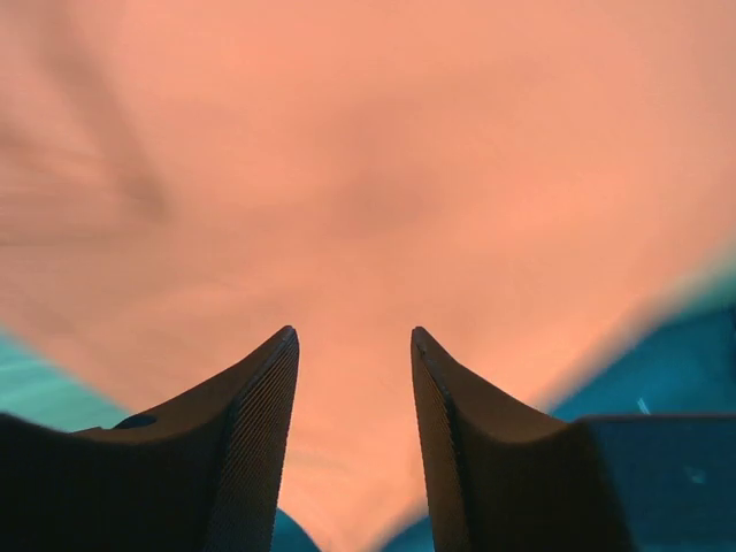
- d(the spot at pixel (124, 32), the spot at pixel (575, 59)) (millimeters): 218
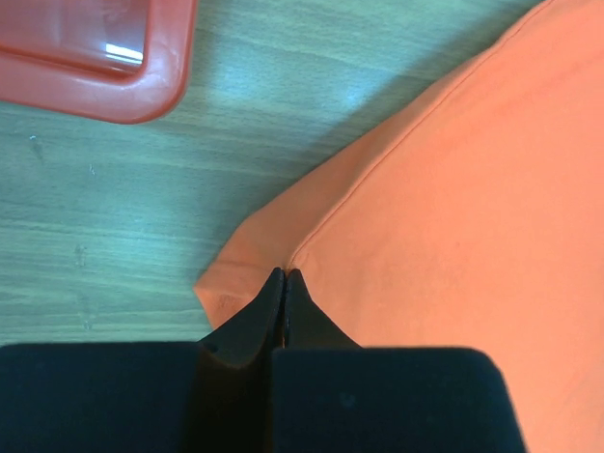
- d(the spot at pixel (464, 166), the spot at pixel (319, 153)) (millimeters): 92
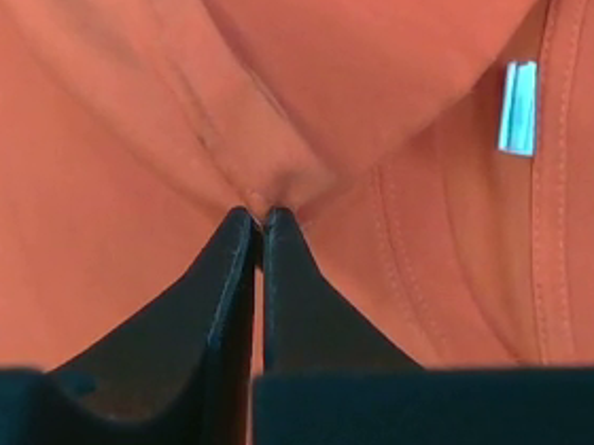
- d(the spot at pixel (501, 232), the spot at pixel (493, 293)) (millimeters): 20
